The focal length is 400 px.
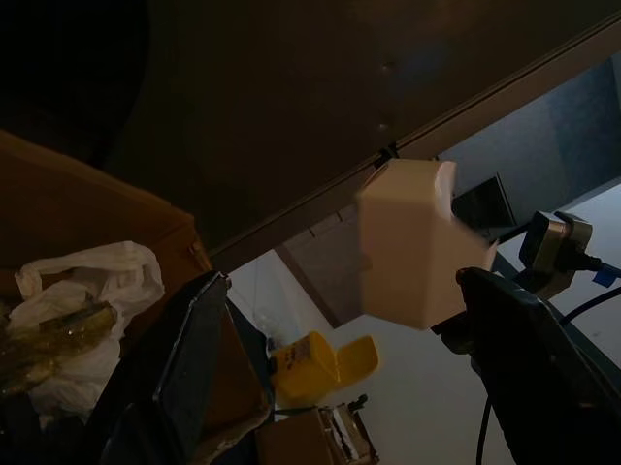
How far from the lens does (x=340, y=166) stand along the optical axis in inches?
28.99

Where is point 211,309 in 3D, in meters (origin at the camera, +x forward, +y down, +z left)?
(0.094, 0.019, 0.026)

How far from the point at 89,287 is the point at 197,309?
1.113 ft

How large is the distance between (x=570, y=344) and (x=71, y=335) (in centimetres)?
35.0

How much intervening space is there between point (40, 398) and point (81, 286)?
0.097 m

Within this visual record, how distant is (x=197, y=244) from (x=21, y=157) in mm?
277

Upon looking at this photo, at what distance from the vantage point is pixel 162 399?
6.7 cm

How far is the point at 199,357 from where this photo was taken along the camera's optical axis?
0.273ft

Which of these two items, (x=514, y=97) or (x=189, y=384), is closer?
(x=189, y=384)

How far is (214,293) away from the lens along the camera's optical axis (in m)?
0.098

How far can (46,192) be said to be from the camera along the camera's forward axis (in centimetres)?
37.1

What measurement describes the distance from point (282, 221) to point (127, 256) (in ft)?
1.350

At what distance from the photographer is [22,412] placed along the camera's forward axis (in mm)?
292

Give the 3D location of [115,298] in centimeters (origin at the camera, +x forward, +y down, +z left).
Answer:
(36.0, 6.4, 18.6)

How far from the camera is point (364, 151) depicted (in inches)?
28.73

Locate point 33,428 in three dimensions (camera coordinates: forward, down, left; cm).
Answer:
(29.2, 14.9, 21.3)

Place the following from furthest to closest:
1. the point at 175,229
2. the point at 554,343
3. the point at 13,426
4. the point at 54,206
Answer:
the point at 175,229
the point at 54,206
the point at 13,426
the point at 554,343

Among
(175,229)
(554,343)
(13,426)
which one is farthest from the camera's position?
(175,229)

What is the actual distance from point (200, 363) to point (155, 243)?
21.03 inches

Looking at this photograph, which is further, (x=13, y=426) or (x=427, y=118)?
(x=427, y=118)

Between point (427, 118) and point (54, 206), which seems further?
point (427, 118)

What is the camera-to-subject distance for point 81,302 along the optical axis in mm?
343

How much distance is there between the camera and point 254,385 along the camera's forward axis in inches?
20.68
